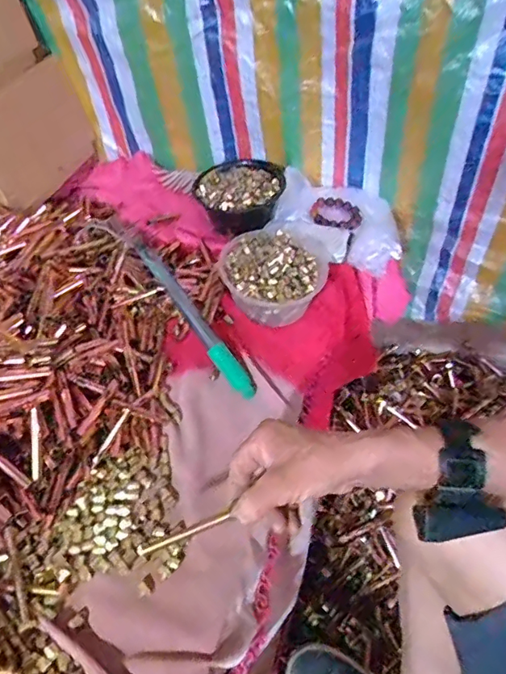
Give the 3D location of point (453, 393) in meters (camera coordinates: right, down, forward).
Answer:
(0.437, 0.122, 1.102)

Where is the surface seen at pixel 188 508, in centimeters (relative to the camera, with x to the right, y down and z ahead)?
(-7.4, 19.6, 58.3)

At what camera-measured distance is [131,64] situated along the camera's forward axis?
0.895 meters

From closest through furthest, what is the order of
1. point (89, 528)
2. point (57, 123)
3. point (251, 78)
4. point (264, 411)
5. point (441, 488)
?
point (441, 488) < point (89, 528) < point (264, 411) < point (251, 78) < point (57, 123)

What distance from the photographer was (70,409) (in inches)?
24.37

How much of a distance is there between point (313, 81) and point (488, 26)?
0.897 ft

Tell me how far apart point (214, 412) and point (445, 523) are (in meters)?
0.323

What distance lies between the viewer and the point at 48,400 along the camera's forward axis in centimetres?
60.4

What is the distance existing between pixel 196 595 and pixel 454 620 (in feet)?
0.841

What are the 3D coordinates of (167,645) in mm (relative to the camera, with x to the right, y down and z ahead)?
(-84, 302, 501)

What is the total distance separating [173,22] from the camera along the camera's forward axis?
2.666 feet

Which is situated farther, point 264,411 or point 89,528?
point 264,411

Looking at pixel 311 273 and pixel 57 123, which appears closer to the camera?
pixel 311 273

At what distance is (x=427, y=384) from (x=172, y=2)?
2.890 ft

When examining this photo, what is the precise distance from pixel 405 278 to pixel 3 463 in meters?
0.828

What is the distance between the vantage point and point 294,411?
68.3 centimetres

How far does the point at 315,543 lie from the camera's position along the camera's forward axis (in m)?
0.915

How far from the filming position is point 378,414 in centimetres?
107.3

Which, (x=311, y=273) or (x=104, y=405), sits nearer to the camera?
(x=104, y=405)

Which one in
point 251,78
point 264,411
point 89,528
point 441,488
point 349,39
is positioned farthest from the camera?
point 251,78

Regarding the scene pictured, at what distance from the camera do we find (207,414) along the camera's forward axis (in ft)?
2.182

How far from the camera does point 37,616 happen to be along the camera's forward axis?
0.505 metres

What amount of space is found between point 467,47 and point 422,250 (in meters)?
0.399
